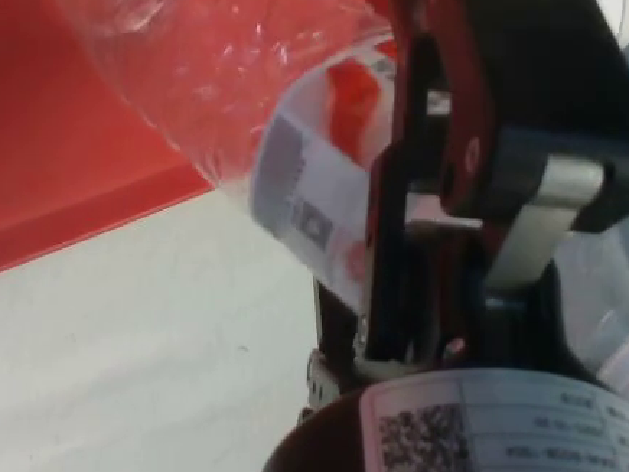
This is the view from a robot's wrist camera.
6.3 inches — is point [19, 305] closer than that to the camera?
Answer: Nope.
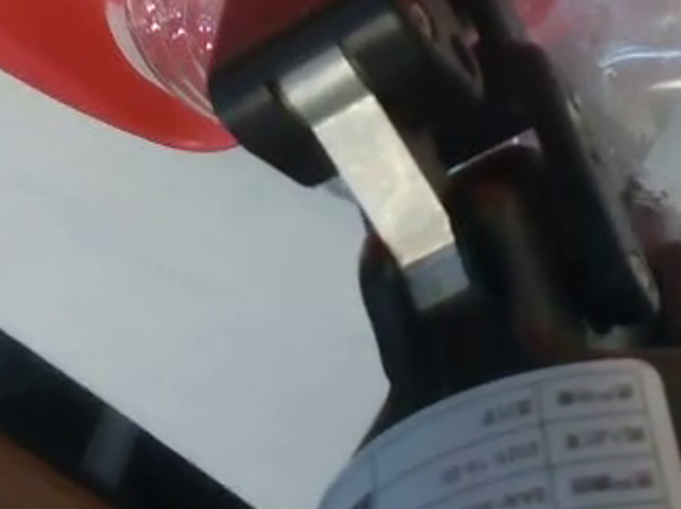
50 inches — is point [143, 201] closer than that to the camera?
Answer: Yep.
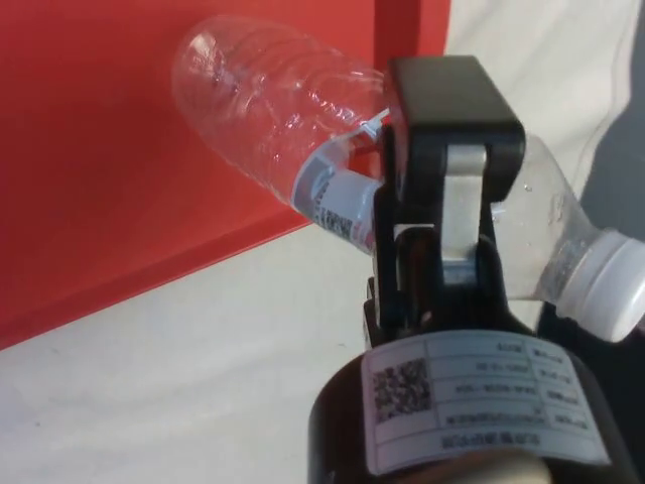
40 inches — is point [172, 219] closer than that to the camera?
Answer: Yep.
